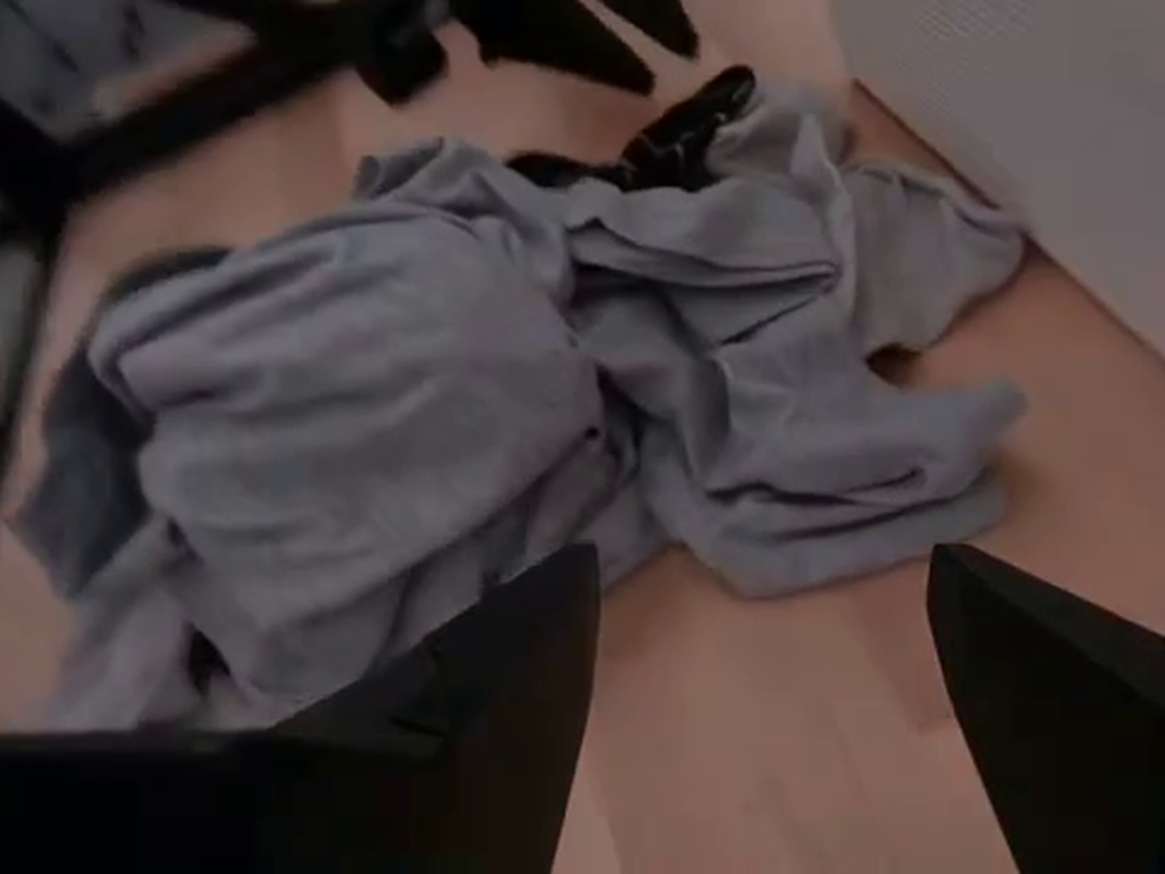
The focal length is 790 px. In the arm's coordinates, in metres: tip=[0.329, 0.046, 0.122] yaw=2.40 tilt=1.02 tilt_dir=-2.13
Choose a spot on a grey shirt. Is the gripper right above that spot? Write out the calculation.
Grey shirt: pixel (464, 387)
Where the gripper would land: (868, 781)
Offset right in the image ~ -0.083 m
Offset up in the image ~ 0.081 m
Image right, in the arm's axes = (cos(yaw), sin(yaw)) = (cos(2.40), sin(2.40)) = (-0.737, 0.675)
Image up, in the arm's axes = (-sin(yaw), cos(yaw)) = (-0.675, -0.737)
Move = offset right * image right + offset up * image up = -0.083 * (-0.737, 0.675) + 0.081 * (-0.675, -0.737) = (0.006, -0.116) m
Goal = tip + move = (0.329, 0.046) + (0.006, -0.116) = (0.335, -0.070) m
Distance to move = sqrt(0.006**2 + (-0.116)**2) = 0.116 m
Lined up (within 0.02 m)? 0.116 >= 0.02, so no
